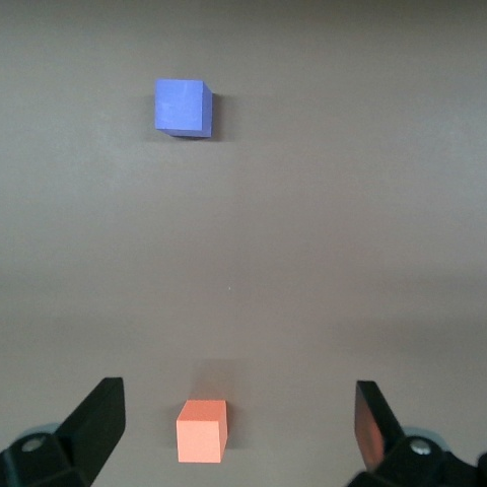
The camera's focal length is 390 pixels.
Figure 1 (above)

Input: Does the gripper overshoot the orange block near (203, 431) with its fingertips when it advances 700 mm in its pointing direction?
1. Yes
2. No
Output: 1
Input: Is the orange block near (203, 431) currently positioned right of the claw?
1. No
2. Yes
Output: 1
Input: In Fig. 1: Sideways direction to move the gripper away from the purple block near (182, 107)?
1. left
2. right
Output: 2
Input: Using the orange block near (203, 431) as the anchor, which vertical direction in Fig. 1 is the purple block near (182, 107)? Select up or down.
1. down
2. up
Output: 2
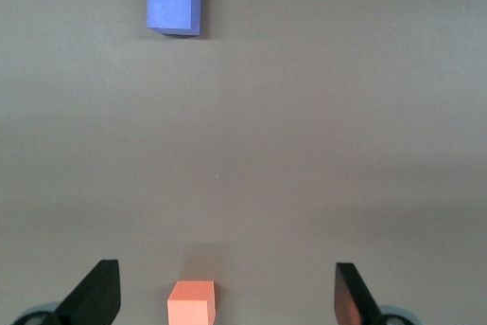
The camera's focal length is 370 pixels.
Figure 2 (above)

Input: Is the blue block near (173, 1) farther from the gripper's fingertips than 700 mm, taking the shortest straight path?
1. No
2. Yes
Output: 1
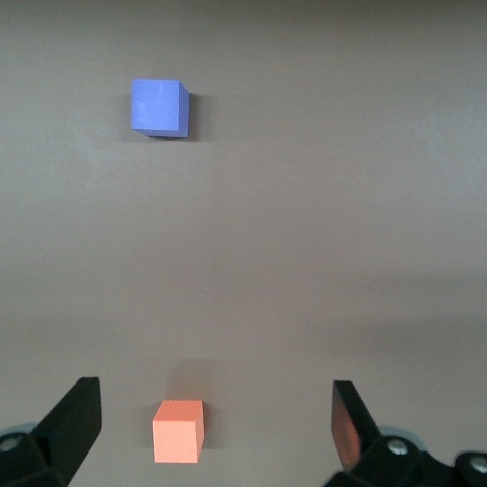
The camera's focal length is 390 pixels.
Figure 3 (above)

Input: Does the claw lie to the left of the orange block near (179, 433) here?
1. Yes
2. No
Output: 2
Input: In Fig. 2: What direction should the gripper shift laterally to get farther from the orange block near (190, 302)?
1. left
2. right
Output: 2
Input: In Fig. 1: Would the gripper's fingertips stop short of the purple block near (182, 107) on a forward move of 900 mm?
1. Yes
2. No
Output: 2
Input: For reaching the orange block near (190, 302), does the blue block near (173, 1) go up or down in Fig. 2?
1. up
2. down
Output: 2
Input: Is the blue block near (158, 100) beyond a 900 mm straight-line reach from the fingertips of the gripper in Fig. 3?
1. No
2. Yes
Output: 1
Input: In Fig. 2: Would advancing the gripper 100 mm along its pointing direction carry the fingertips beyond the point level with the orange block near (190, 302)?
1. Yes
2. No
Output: 2
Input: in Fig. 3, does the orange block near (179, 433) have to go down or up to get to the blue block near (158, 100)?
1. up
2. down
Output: 1
